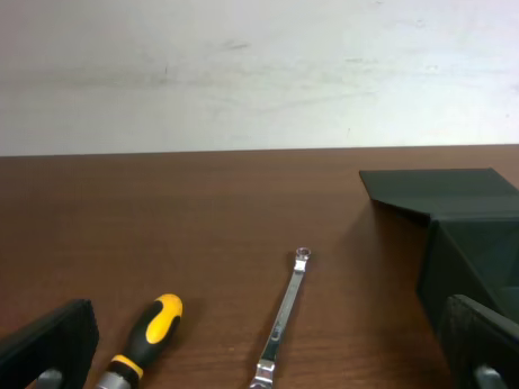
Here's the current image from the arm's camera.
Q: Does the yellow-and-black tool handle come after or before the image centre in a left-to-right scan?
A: Before
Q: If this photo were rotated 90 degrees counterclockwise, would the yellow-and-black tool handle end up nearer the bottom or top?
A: Bottom
